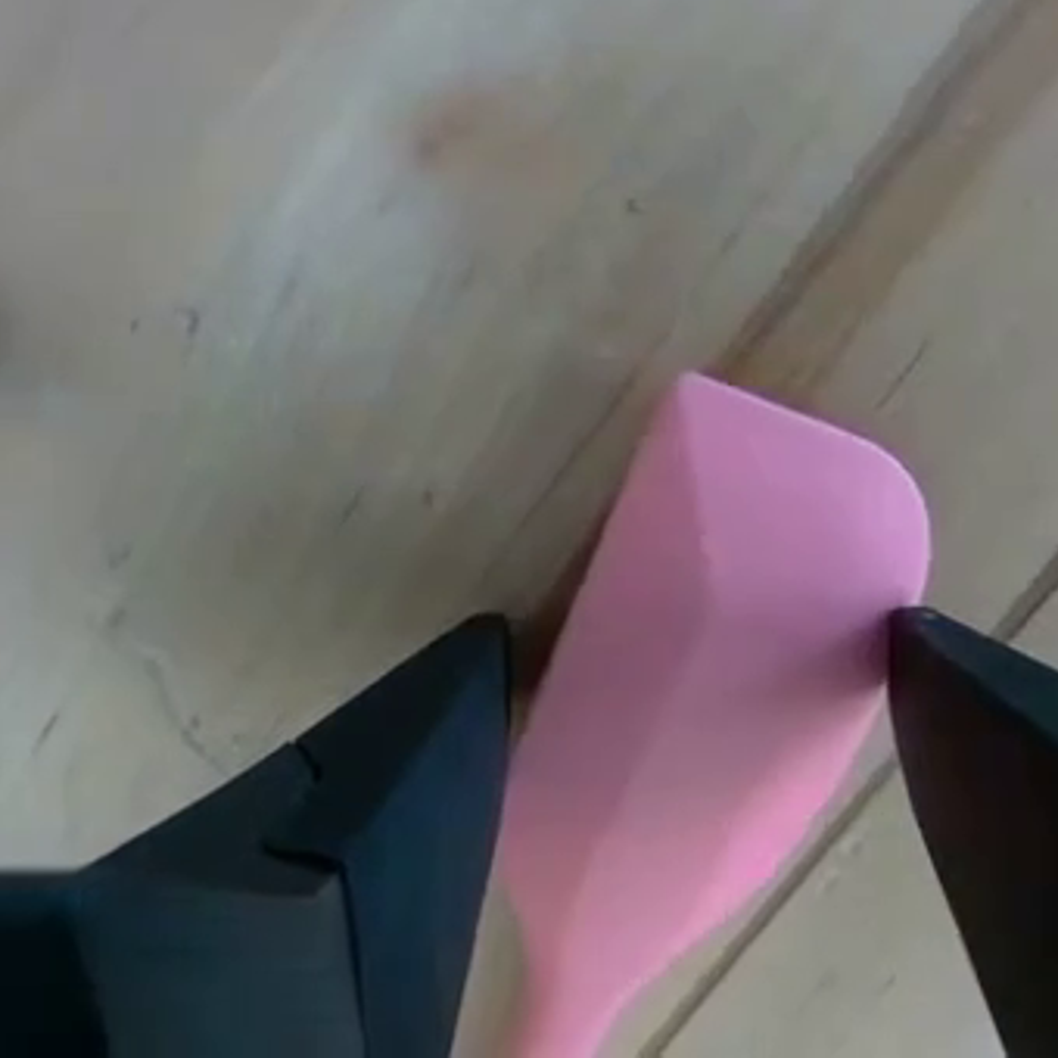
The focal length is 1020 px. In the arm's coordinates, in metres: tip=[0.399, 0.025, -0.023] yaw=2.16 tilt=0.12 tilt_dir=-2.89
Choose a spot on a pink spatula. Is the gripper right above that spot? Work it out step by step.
Pink spatula: pixel (707, 686)
Spot straight below the gripper: (721, 665)
Gap right in the picture ≈ -0.003 m
Gap up in the picture ≈ 0.006 m (measured in the arm's xy plane; from this camera angle, the point appears below the landing spot)
Picture right, in the arm's axes = (cos(yaw), sin(yaw)) = (cos(2.16), sin(2.16)) = (-0.556, 0.831)
Picture up, in the arm's axes = (-sin(yaw), cos(yaw)) = (-0.831, -0.556)
Move = gap right · picture right + gap up · picture up = -0.003 · (-0.556, 0.831) + 0.006 · (-0.831, -0.556) = (-0.003, -0.006) m
New position = tip + move = (0.399, 0.025) + (-0.003, -0.006) = (0.396, 0.019) m
Distance to move = √((-0.003)² + (-0.006)²) = 0.007 m
Lined up (within 0.02 m)? 0.007 < 0.02, so yes
